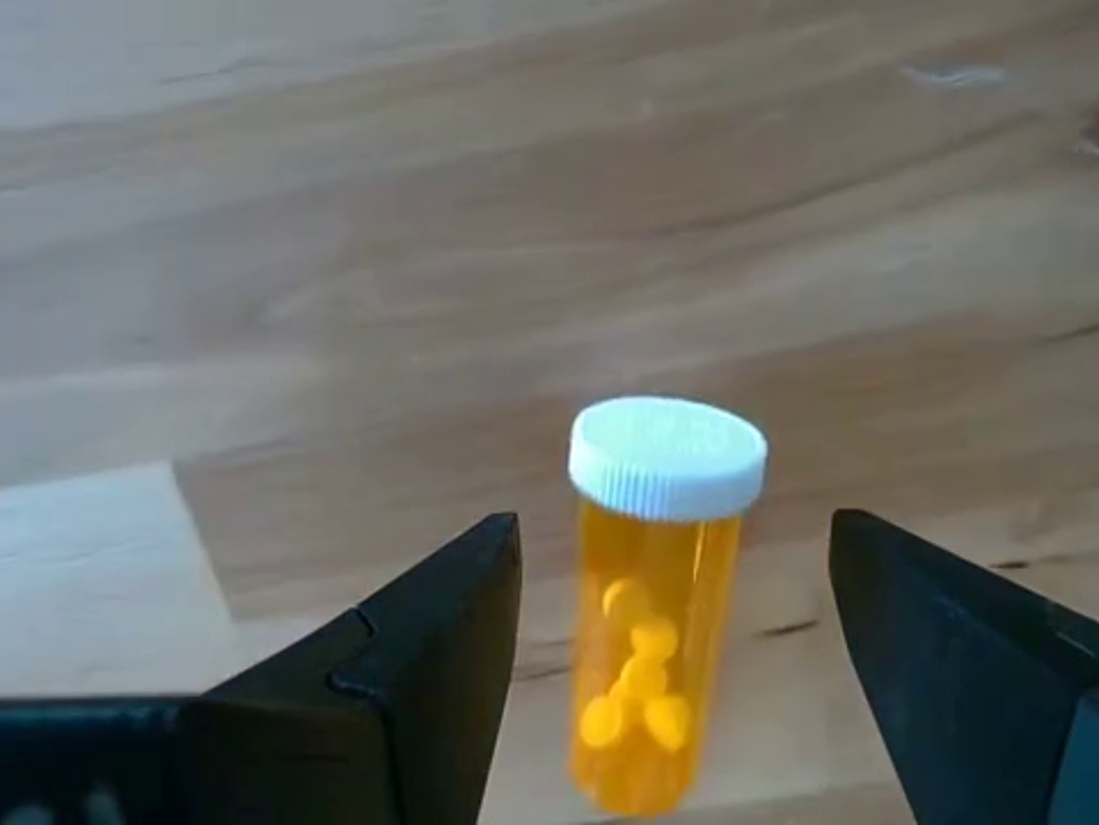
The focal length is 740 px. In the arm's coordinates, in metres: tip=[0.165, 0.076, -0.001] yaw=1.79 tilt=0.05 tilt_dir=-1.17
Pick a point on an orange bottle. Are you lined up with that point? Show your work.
Orange bottle: at (665, 466)
Where the gripper would land: (688, 531)
Offset right in the picture ≈ -0.004 m
Offset up in the picture ≈ 0.015 m
Picture right, in the arm's axes = (cos(yaw), sin(yaw)) = (cos(1.79), sin(1.79)) = (-0.217, 0.976)
Picture up, in the arm's axes = (-sin(yaw), cos(yaw)) = (-0.976, -0.217)
Move = offset right · picture right + offset up · picture up = -0.004 · (-0.217, 0.976) + 0.015 · (-0.976, -0.217) = (-0.014, -0.007) m
Target = tip + move = (0.165, 0.076) + (-0.014, -0.007) = (0.151, 0.069) m
Length of the move = √((-0.014)² + (-0.007)²) = 0.016 m
Lined up (within 0.02 m)? 0.016 < 0.02, so yes
